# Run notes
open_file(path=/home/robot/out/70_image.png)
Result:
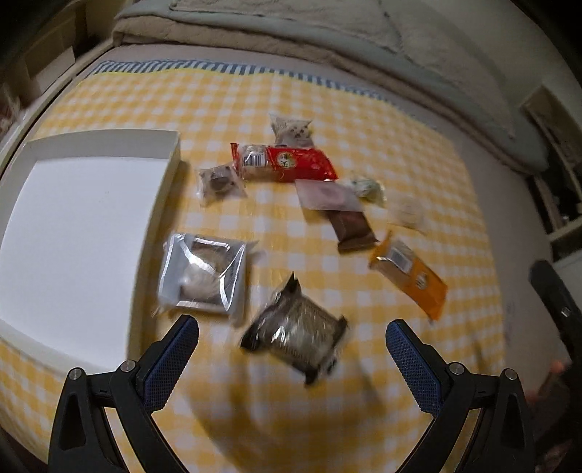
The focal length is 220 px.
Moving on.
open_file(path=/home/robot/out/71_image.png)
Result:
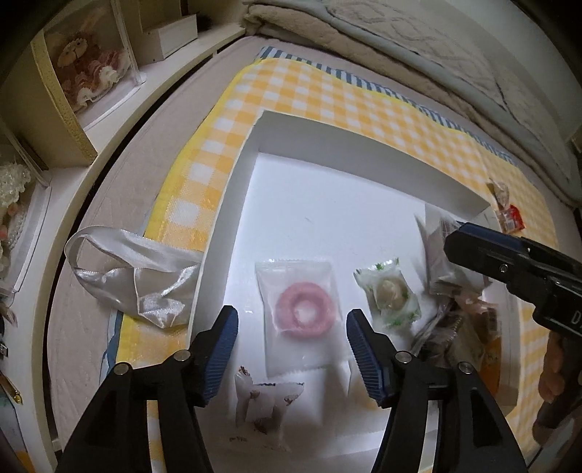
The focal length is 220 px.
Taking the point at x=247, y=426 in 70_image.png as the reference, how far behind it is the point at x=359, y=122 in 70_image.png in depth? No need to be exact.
The point at x=359, y=122 in 70_image.png is farther by 0.23 m.

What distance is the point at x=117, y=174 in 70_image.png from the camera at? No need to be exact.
Estimated at 0.25 m.

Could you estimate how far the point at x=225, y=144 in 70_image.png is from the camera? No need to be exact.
Somewhere near 0.34 m.

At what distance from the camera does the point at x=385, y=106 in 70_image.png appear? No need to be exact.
Somewhere near 0.53 m.

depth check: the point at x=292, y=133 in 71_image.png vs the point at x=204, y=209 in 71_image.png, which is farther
The point at x=292, y=133 in 71_image.png, by depth.

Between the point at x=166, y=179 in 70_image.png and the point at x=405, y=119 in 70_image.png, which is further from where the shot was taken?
The point at x=405, y=119 in 70_image.png.

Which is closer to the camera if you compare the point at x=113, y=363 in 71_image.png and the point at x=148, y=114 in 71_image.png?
Should be the point at x=113, y=363 in 71_image.png.

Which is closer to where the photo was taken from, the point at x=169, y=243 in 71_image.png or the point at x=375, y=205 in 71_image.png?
It looks like the point at x=169, y=243 in 71_image.png is nearer.

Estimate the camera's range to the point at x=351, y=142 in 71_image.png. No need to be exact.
Estimated at 0.19 m.

